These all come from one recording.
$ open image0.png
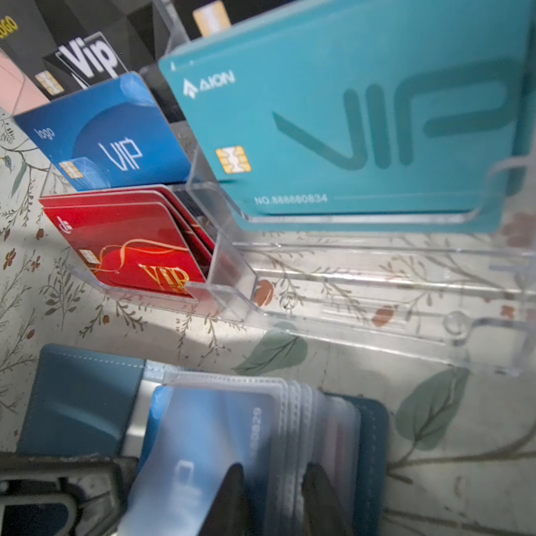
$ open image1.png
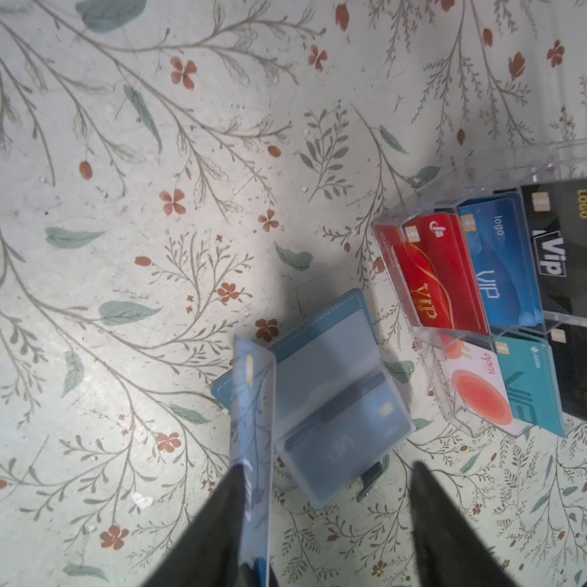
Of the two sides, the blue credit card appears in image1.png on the right.
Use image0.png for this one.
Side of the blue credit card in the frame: right.
